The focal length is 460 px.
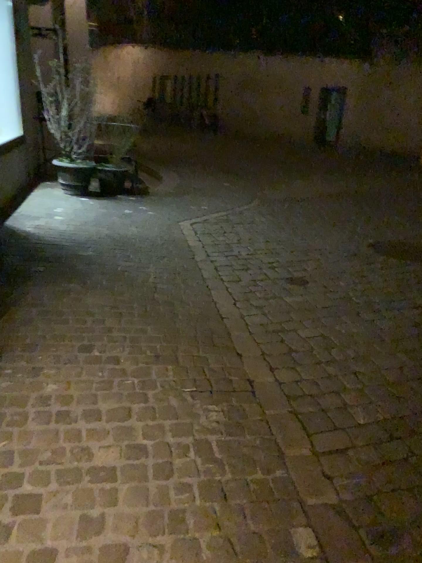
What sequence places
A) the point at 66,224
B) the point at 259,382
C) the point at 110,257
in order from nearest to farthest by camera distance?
the point at 259,382
the point at 110,257
the point at 66,224

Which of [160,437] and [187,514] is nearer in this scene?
[187,514]

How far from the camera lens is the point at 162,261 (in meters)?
3.97

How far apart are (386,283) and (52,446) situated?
287 centimetres

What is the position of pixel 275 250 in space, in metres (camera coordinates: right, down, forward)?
(0.64, -0.24, 4.60)

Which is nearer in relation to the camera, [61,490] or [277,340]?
[61,490]

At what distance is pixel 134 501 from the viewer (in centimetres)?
158

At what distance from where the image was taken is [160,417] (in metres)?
2.00

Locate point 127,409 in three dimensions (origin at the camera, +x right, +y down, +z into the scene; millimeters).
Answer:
(-362, 585, 2033)

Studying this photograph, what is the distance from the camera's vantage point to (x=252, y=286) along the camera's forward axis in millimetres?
3637

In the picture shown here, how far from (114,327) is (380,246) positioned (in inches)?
125

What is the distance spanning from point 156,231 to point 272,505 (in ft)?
11.6

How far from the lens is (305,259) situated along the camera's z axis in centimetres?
435

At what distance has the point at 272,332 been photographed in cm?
290

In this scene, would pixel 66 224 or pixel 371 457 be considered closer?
pixel 371 457

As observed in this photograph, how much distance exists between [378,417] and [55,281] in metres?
2.27

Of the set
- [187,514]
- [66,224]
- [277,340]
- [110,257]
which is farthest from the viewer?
[66,224]

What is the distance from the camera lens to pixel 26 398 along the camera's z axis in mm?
2035

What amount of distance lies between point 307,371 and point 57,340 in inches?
53.5

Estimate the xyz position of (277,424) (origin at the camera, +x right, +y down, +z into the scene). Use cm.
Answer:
(29, 65, 204)

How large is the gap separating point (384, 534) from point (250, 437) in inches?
23.5

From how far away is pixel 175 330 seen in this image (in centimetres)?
279

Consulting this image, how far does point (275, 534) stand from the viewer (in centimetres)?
150
